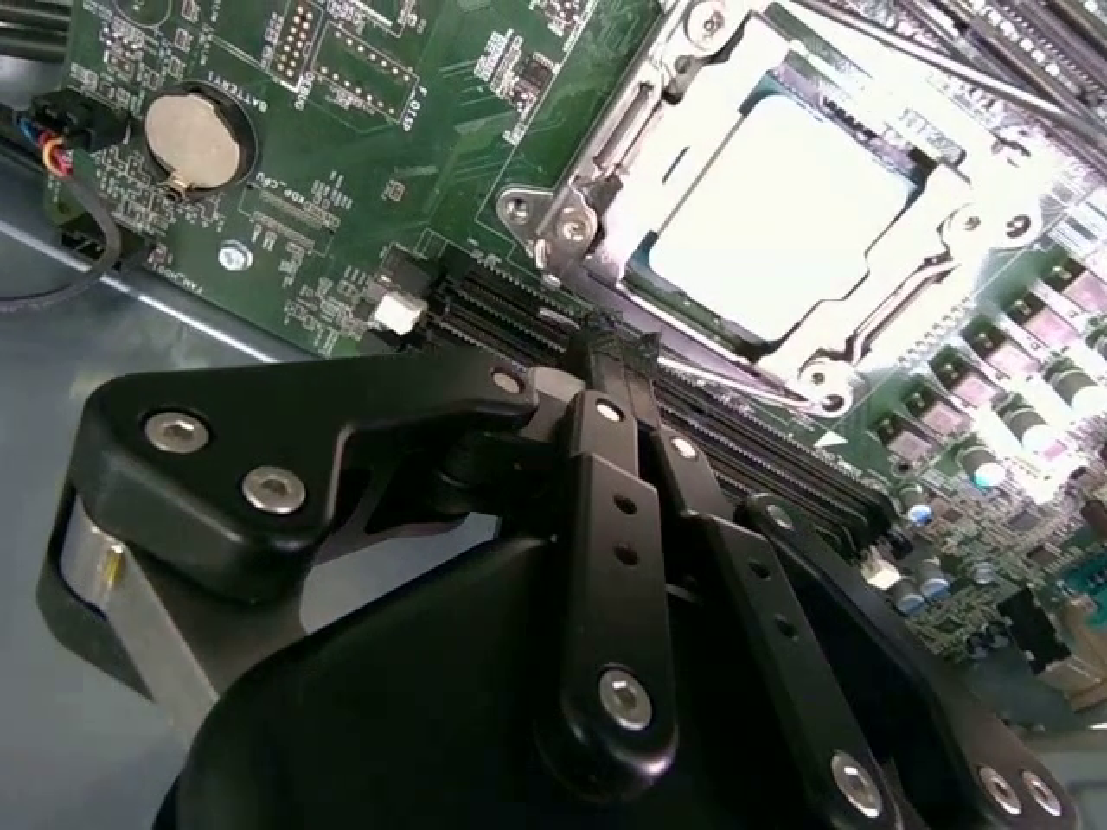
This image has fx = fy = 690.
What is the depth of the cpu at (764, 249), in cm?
13.7
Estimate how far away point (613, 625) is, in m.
0.070
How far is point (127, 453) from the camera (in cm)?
6.7
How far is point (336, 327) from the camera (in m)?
0.174
